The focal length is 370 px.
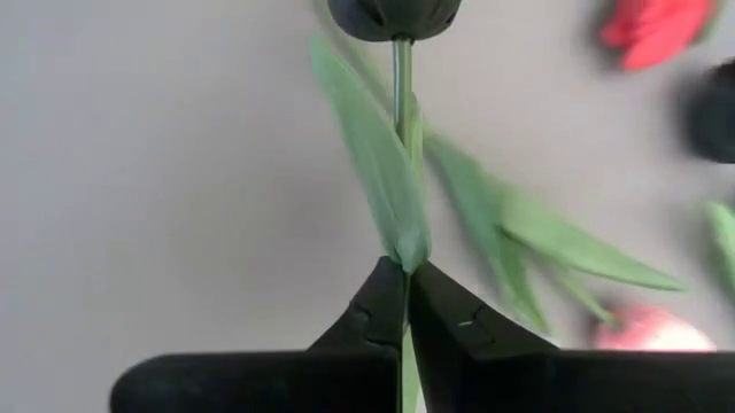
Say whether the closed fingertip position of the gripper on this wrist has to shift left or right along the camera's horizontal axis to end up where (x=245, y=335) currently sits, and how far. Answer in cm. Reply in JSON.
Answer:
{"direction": "left", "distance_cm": 5.8}

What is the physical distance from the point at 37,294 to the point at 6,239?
0.83 inches

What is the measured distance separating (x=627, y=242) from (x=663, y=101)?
0.071 meters

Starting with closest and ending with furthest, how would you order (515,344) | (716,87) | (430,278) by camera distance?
(515,344) < (430,278) < (716,87)

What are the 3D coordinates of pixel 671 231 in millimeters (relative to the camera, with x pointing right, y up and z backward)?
(151, -11, -184)

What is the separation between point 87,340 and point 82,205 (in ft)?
0.158

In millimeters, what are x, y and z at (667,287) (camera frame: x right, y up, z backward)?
(149, -39, -183)

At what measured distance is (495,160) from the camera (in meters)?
0.162

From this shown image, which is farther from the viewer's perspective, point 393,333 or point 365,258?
point 365,258

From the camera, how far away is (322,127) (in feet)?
0.477

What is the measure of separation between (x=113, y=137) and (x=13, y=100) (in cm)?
3.1

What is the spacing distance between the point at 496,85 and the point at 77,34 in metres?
0.159

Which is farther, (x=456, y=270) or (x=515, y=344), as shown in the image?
(x=456, y=270)

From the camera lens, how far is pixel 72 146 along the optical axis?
128mm

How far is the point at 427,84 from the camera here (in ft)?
0.504

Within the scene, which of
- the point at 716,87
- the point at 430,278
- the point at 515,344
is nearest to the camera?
the point at 515,344

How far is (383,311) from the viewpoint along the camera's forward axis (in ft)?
0.233

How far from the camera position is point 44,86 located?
0.125m

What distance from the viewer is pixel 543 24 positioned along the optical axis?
0.163 m

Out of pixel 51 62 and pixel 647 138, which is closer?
pixel 51 62

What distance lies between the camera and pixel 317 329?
149 millimetres

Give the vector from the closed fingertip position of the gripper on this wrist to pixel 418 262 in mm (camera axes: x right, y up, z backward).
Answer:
(3, 4, 10)

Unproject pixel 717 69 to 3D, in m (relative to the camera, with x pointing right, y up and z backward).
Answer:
(0.162, 0.065, -0.172)

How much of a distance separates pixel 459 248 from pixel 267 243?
79mm

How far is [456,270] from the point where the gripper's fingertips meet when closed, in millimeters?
56

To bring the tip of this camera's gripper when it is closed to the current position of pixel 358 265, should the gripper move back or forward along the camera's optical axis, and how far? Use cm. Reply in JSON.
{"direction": "forward", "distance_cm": 4.2}

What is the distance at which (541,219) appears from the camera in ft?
0.523
